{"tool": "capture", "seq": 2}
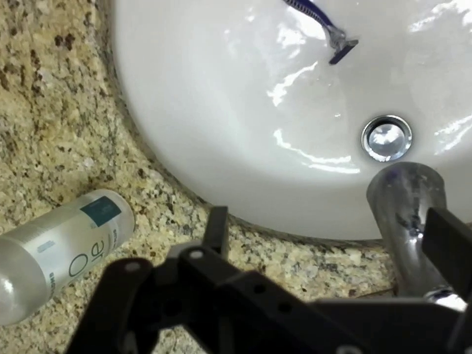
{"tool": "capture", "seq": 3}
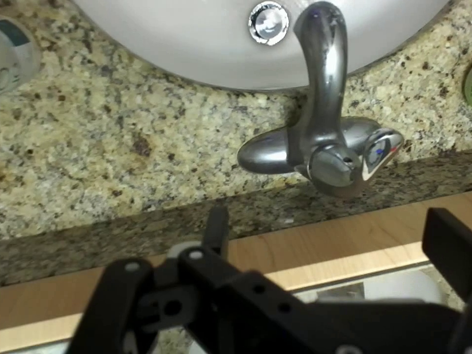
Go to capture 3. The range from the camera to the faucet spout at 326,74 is 282 mm.
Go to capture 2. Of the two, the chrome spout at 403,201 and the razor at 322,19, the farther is the razor.
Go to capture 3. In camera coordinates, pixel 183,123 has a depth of 369 mm.
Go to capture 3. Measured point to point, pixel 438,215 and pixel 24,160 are 372 mm apart.
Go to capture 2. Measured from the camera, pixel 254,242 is 315 mm away.
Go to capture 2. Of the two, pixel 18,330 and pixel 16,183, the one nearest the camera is pixel 16,183.
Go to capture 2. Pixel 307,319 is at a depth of 79 mm.
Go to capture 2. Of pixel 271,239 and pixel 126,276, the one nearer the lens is pixel 126,276.
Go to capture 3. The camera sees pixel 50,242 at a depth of 395 mm.
